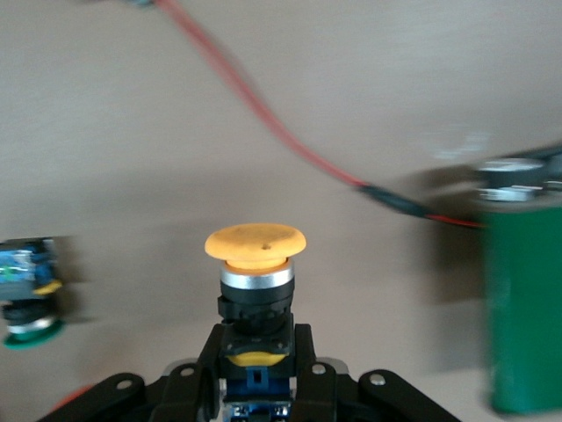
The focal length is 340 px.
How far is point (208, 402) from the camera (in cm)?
12.0
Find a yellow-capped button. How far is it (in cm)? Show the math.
Location: (256, 245)
Endpoints: (205, 247), (305, 247)
Size in the image = 305 - 205 = 100 px
Physical size: about 4.0 cm
Depth = focal length * physical size / size in the image = 340 * 4.0 / 100 = 13.6 cm
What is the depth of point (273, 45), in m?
0.232
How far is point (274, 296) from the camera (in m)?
0.127
